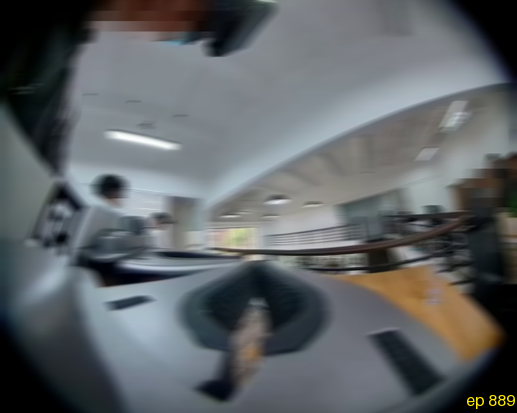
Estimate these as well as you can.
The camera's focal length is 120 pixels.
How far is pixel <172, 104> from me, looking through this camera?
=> ~165 cm
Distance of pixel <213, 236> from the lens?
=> ~556 cm
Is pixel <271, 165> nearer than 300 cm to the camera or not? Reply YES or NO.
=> YES
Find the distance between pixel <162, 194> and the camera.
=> ~239 cm
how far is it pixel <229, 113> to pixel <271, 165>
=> ~162 cm
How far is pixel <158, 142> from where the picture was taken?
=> ~149 cm
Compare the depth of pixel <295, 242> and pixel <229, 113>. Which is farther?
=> pixel <295, 242>
